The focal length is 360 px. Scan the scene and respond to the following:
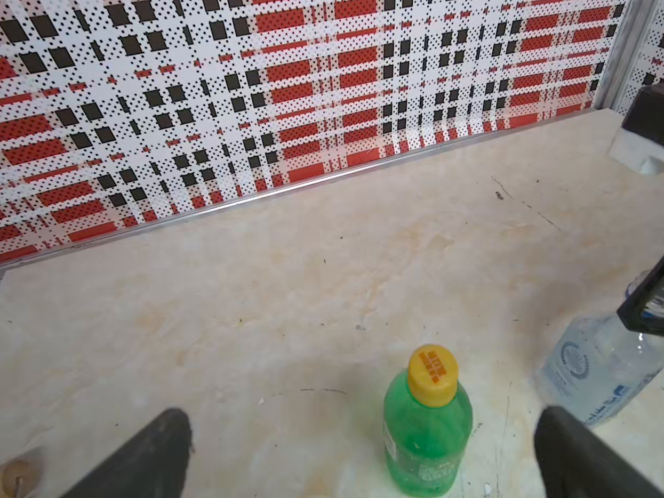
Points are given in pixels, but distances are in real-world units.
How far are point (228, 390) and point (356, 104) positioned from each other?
465 mm

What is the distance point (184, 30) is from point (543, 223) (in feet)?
1.829

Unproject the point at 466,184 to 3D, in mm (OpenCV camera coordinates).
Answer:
(229, -104, 586)

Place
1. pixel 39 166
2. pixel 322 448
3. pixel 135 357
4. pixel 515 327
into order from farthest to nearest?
pixel 39 166
pixel 135 357
pixel 515 327
pixel 322 448

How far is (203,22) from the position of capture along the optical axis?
474 mm

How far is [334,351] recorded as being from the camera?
1.350 feet

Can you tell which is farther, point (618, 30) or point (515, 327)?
point (618, 30)

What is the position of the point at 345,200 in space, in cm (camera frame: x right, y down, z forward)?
(2.6, -7.7, 59.1)

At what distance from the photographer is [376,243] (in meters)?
0.516

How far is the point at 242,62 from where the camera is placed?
0.521m

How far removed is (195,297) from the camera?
49.0 cm

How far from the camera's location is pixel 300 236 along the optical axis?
0.545 m

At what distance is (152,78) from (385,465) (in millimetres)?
526

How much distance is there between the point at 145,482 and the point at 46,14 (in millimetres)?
539

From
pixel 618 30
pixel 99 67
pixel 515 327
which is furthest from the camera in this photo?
pixel 618 30

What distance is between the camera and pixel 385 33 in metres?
0.551

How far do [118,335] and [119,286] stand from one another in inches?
3.15

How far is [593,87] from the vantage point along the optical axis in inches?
27.95

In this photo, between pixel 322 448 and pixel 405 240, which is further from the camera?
pixel 405 240

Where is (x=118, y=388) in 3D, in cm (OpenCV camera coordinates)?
(-22.7, 13.8, 41.7)

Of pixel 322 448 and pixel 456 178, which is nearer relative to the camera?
pixel 322 448

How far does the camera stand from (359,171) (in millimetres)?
643

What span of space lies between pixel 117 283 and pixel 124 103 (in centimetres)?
23.3
